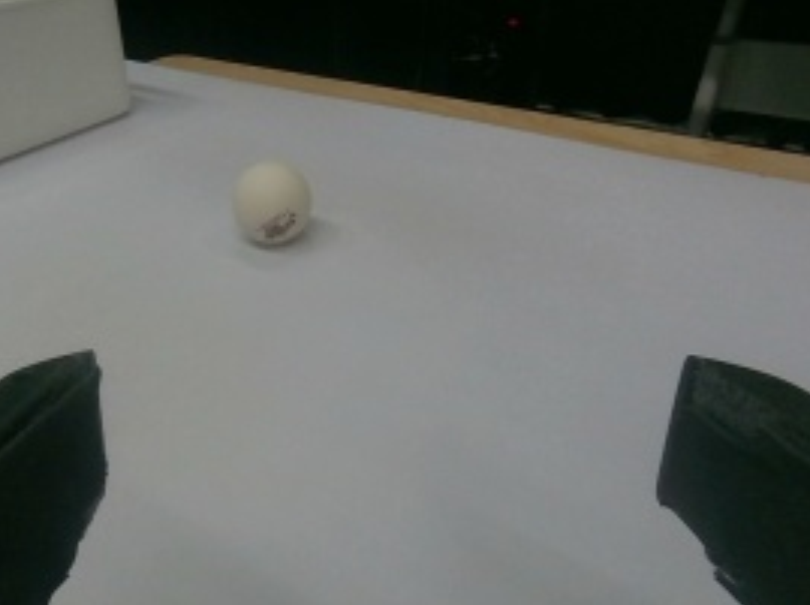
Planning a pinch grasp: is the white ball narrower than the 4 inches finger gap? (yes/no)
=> yes
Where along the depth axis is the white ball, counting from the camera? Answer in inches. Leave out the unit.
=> 12
